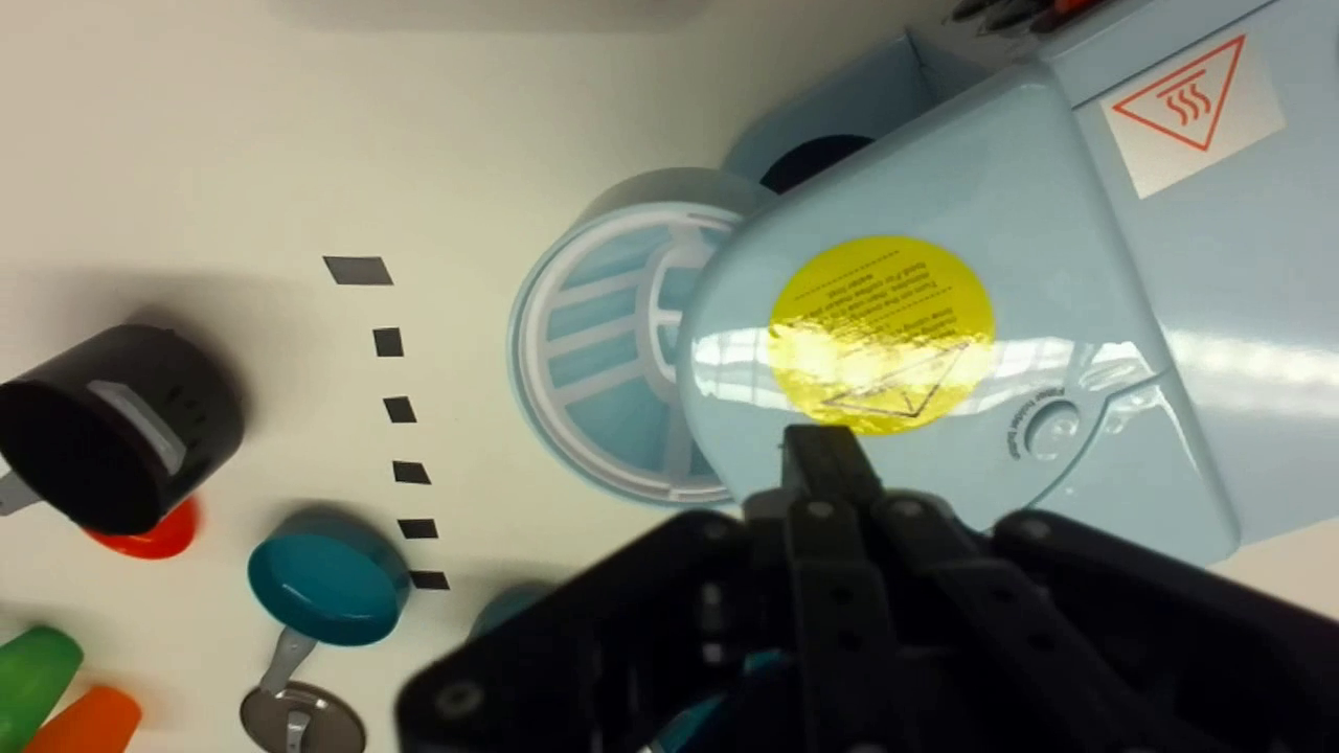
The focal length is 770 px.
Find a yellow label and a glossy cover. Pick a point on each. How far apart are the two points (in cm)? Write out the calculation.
Yellow label: at (885, 333), depth ≈ 22.3 cm
Glossy cover: at (1045, 304), depth ≈ 21.4 cm
Offset in the image plane ≈ 4.2 cm
Depth offset = 22.3 - 21.4 = 0.9 cm
Total distance = √(offset in the image plane² + depth offset²) = √(4.2² + 0.9²) = 4.3 cm
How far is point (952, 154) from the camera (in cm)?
19.9
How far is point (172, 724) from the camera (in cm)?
71.6
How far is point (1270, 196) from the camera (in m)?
0.20
